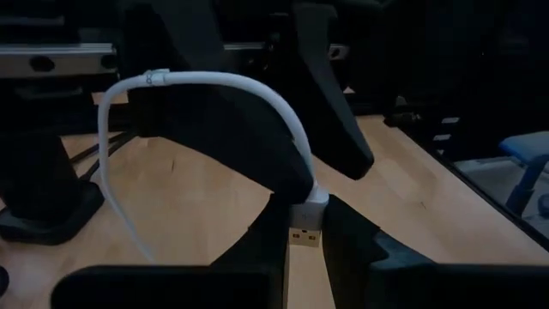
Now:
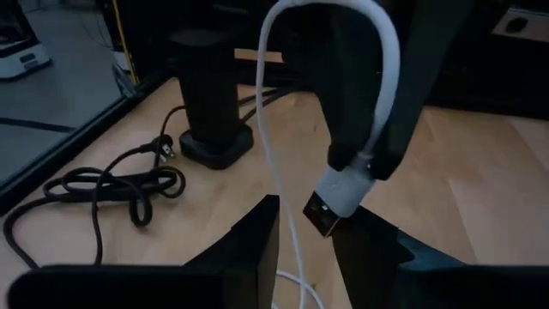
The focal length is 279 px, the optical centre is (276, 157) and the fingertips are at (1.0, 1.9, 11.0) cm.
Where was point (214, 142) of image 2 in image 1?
[51, 214]
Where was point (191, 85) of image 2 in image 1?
out of view
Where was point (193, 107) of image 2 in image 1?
[7, 184]
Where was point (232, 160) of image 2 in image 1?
[78, 226]
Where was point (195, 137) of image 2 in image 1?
[19, 216]
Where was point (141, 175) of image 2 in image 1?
out of view
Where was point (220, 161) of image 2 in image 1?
[62, 232]
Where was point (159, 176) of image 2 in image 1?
out of view
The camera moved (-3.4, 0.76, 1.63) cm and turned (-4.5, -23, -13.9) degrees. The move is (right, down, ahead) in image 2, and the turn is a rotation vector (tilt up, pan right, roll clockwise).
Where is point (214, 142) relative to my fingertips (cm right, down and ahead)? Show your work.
Match in image 1: (51, 214)
Lens distortion: small, but the parallax is too slight for a reliable depth
Depth ≈ 33.8 cm
Right of the camera = (x - centre x) × depth / focal length = (214 - 276) × 33.8 / 279 = -7.5 cm
Down from the camera = (y - centre y) × depth / focal length = (142 - 157) × 33.8 / 279 = -1.8 cm
From the fingertips = (right, down, depth) - fingertips = (-7.5, -1.8, 33.8) - (1.0, 1.9, 11.0) = (-8.5, -3.7, 22.8) cm
Would the fingertips close on that exact spot? no
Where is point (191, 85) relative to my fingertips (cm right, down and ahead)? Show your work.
Match in image 1: out of view, so can't triangulate
Depth ≈ 29.2 cm
Right of the camera = (x - centre x) × depth / focal length = (191 - 276) × 29.2 / 279 = -8.9 cm
Down from the camera = (y - centre y) × depth / focal length = (85 - 157) × 29.2 / 279 = -7.5 cm
From the fingertips = (right, down, depth) - fingertips = (-8.9, -7.5, 29.2) - (1.0, 1.9, 11.0) = (-9.9, -9.4, 18.2) cm
Would the fingertips close on that exact spot? no
